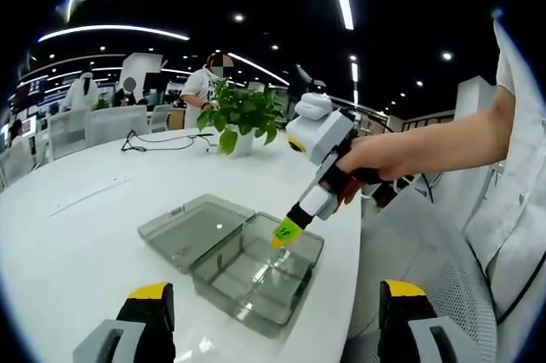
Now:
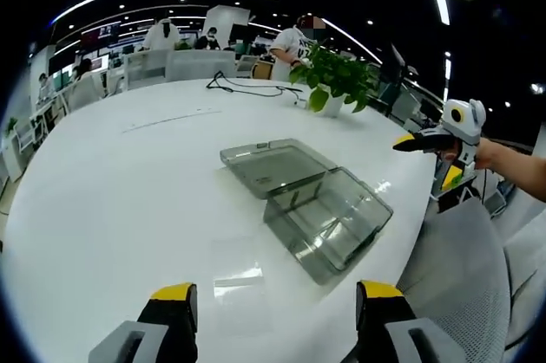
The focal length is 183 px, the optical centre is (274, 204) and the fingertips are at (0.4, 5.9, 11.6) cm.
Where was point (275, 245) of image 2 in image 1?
[215, 313]
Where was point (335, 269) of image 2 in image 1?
[278, 325]
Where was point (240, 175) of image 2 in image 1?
[160, 251]
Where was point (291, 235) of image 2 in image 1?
[224, 302]
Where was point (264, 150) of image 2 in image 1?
[180, 215]
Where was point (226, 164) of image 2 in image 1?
[146, 241]
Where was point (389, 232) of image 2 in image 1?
[326, 262]
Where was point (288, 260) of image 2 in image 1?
[232, 324]
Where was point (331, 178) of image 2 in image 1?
[250, 228]
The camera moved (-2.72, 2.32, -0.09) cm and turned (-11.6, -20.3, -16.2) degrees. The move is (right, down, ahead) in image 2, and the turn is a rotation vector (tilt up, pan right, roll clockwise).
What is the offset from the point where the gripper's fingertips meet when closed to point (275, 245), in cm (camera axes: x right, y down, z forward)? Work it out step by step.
In image 1: (215, 313)
Lens distortion: too large to triangulate
Depth ≈ 20.9 cm
Right of the camera = (x - centre x) × depth / focal length = (275 - 274) × 20.9 / 183 = 0.1 cm
Down from the camera = (y - centre y) × depth / focal length = (245 - 204) × 20.9 / 183 = 4.7 cm
From the fingertips = (right, down, depth) - fingertips = (0.1, 4.7, 20.9) - (0.4, 5.9, 11.6) = (-0.3, -1.2, 9.3) cm
If I closed now, would that point be between the fingertips? no
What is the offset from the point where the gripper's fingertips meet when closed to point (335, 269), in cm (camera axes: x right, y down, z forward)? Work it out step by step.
In image 1: (278, 325)
Lens distortion: too large to triangulate
Depth ≈ 15.2 cm
Right of the camera ≈ 5.5 cm
Down from the camera ≈ 6.0 cm
From the fingertips = (right, down, depth) - fingertips = (5.5, 6.0, 15.2) - (0.4, 5.9, 11.6) = (5.1, 0.1, 3.6) cm
If I closed now, would that point be between the fingertips? no
